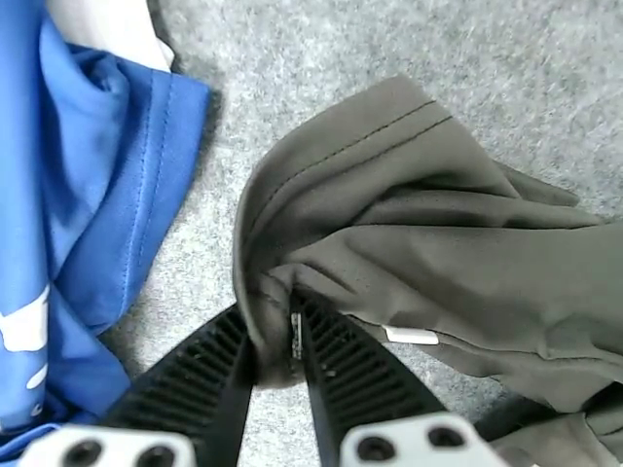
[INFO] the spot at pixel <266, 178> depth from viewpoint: 135 mm.
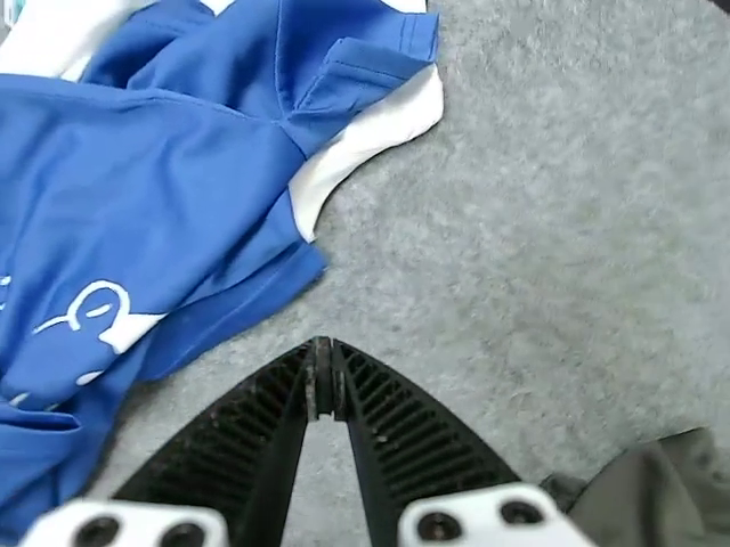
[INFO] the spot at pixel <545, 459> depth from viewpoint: 297 mm.
